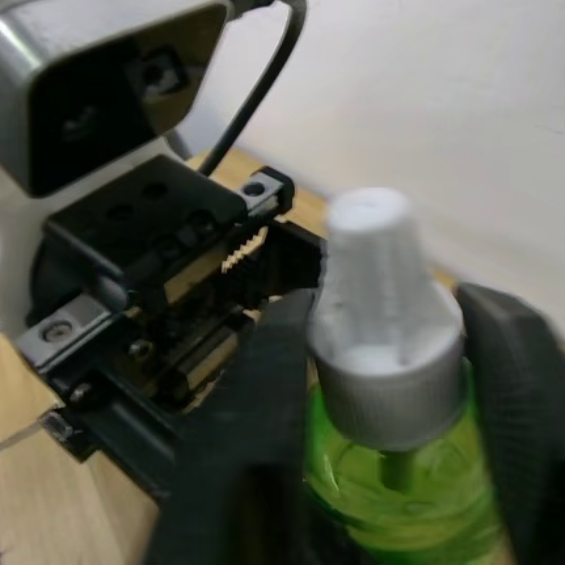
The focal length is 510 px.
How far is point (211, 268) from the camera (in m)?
0.127
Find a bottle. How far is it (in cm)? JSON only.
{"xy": [396, 460], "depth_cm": 9.2}
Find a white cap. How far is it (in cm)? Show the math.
Position in the image: (384, 323)
Endpoints: (378, 189), (392, 450)
Span in pixels = sqrt((392 - 378)**2 + (450 - 189)**2) = 261 px
True span ~ 4.5 cm
Distance from the camera = focal length * true span / span in pixels = 510 * 4.5 / 261 = 8.8 cm
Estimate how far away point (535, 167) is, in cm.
23.8
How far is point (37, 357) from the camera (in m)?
0.108
